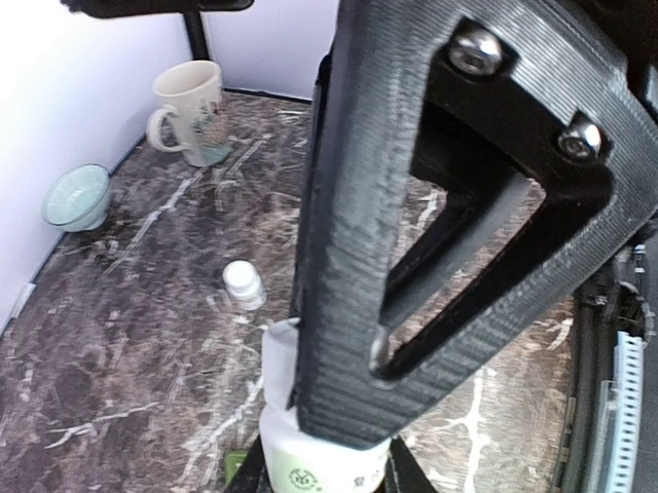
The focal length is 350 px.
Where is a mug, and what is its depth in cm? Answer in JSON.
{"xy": [188, 95], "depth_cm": 38.9}
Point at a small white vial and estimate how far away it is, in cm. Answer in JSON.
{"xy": [243, 281], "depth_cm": 33.5}
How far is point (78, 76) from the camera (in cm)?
39.9
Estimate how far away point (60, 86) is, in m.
0.38
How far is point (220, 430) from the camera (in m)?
0.31
